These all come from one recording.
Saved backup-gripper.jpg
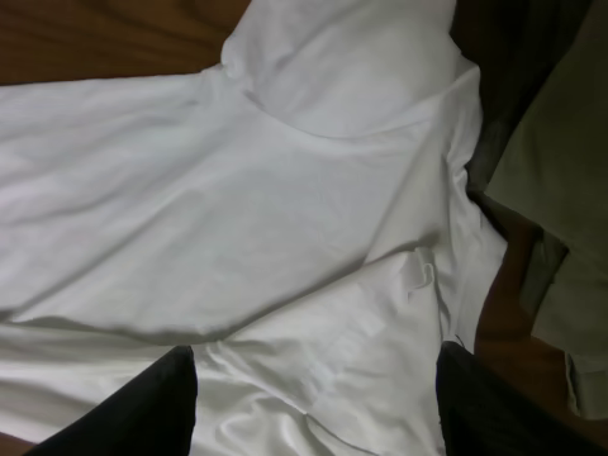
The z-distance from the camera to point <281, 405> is 323 mm.
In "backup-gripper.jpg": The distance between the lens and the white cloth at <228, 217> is 329 mm.
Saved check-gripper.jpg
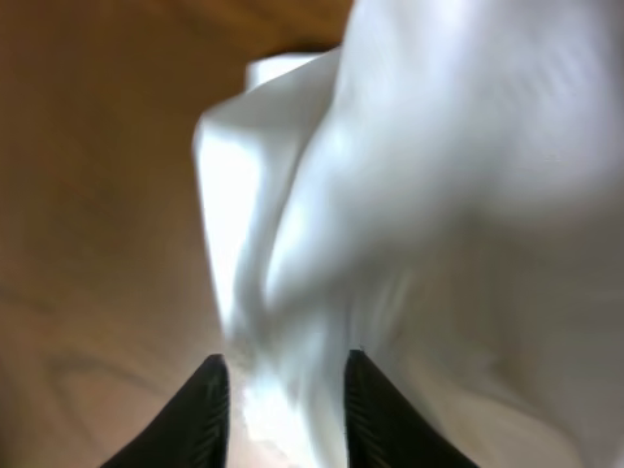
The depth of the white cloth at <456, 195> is 169 mm.
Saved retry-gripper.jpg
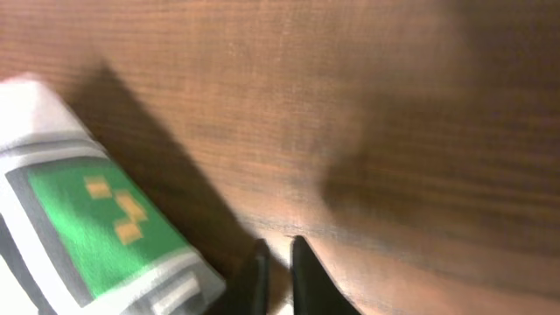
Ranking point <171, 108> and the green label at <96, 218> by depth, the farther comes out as point <171, 108>.
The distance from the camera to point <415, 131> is 128 mm.
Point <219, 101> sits 156 mm from the camera.
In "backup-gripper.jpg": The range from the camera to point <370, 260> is 317 mm.
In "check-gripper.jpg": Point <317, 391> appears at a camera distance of 192 mm.
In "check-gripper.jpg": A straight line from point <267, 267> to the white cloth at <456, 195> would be 87 mm long.
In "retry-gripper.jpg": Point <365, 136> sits 134 mm from the camera.
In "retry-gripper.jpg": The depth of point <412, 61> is 131 mm.
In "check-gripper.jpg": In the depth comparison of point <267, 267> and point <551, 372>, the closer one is point <551, 372>.
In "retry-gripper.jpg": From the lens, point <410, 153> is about 128 mm away.
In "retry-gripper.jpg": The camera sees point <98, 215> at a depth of 122 mm.
